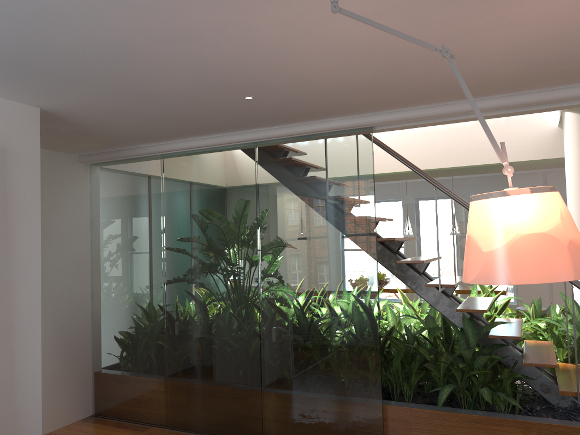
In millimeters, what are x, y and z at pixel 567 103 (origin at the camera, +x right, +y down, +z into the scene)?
(1655, -681, 2998)

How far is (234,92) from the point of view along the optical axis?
110 inches

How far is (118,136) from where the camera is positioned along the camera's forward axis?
3811 mm

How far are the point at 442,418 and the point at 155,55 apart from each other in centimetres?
277

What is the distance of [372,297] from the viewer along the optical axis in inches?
134

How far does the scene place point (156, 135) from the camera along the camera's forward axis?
3810 millimetres

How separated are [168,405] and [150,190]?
1.80 metres

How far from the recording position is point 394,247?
394cm

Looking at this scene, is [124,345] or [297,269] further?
[124,345]

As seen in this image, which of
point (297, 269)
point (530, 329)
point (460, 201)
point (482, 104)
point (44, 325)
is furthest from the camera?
point (530, 329)

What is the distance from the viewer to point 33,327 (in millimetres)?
2876

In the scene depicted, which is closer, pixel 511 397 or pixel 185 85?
pixel 185 85

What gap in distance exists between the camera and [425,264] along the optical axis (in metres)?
3.83

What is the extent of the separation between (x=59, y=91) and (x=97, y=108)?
36cm

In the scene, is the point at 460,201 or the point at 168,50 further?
the point at 460,201

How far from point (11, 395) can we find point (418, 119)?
115 inches

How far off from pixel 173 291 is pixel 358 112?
210 centimetres

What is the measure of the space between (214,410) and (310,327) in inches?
42.7

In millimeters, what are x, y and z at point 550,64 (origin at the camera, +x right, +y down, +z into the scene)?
(1290, -758, 2484)

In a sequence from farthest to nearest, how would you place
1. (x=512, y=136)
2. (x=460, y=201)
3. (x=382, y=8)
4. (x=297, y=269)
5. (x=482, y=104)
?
(x=512, y=136) > (x=297, y=269) > (x=460, y=201) > (x=482, y=104) > (x=382, y=8)

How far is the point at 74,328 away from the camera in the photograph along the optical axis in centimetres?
441

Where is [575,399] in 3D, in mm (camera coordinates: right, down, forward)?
(1882, 1198, 3315)

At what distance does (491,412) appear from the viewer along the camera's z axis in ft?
10.6
